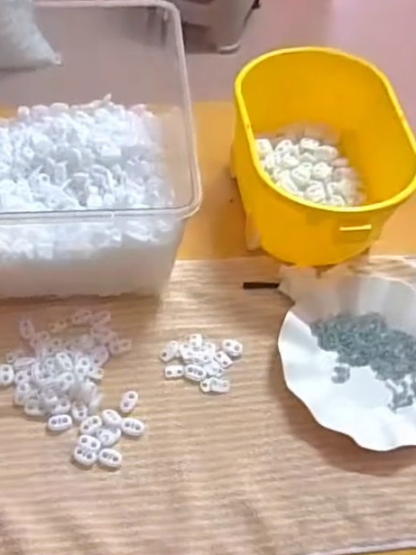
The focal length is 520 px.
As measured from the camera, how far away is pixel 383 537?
0.44 meters

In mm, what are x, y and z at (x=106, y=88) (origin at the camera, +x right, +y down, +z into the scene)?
(-320, -540, 1754)

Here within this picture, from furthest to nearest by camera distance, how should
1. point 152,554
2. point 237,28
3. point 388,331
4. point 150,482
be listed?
point 237,28 → point 388,331 → point 150,482 → point 152,554

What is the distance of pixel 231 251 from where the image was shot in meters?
0.69

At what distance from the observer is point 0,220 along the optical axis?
0.52 meters

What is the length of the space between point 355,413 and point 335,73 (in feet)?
1.35

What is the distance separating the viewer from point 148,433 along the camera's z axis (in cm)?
46.8

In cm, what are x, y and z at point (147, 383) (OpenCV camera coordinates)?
(-6.0, 10.6, 50.3)

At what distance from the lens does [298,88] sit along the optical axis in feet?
2.38

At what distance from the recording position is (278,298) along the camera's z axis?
0.58m

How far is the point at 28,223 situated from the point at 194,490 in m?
0.30

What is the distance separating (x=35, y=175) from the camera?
0.59 metres

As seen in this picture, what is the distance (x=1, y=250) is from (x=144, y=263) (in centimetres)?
13.0

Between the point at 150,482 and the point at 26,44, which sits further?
the point at 26,44

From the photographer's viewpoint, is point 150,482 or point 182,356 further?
point 182,356

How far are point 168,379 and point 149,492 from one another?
0.381ft

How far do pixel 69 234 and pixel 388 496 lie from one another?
37.6 cm

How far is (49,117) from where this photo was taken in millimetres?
638

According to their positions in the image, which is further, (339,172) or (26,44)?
(26,44)

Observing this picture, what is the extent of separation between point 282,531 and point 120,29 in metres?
1.59

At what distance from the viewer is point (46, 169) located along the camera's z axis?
0.59m

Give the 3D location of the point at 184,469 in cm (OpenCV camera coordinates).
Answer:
(-2.1, 17.5, 45.1)

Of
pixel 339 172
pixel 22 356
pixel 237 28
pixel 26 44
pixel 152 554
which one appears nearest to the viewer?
pixel 152 554
